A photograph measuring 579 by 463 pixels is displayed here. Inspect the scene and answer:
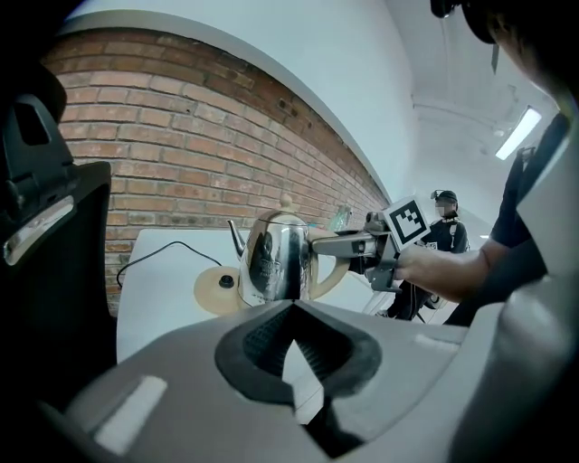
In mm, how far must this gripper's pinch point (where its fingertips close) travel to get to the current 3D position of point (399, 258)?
191

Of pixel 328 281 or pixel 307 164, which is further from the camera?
pixel 307 164

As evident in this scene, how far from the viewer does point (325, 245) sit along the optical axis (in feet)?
0.738

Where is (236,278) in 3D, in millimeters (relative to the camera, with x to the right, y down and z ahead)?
(-154, 130, 345)

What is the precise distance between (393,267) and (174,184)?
67.8cm

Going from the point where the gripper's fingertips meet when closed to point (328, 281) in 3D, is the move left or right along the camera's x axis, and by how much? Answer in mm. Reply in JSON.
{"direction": "right", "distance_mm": 59}

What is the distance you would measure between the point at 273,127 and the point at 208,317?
720 millimetres

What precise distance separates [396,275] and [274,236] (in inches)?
8.92

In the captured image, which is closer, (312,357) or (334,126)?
(312,357)

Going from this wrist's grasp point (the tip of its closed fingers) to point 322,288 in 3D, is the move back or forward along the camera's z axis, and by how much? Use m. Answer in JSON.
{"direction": "forward", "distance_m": 0.136}

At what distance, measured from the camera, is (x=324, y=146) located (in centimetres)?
76.2

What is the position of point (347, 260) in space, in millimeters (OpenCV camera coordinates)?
(99, 53, 234)

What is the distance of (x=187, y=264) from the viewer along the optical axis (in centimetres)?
33.3

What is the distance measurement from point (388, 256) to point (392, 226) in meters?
0.045

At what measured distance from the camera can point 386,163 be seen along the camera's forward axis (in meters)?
1.178

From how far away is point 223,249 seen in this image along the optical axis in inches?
18.61

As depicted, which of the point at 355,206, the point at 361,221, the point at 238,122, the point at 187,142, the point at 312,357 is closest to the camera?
the point at 312,357

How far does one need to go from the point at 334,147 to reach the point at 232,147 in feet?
2.177

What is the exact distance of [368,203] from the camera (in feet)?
5.569

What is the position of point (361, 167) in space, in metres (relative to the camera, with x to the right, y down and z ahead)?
(0.652, -0.612, 1.156)

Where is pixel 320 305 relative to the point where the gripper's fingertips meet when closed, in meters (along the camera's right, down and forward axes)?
(0.014, 0.005, -0.011)

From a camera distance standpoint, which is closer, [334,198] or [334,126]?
[334,126]

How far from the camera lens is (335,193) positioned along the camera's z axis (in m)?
1.072

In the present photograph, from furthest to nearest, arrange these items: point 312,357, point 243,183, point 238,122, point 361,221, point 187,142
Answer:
1. point 361,221
2. point 243,183
3. point 238,122
4. point 187,142
5. point 312,357

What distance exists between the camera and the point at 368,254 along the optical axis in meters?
0.208

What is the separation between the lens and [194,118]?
1.080ft

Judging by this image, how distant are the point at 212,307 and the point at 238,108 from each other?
65.9 cm
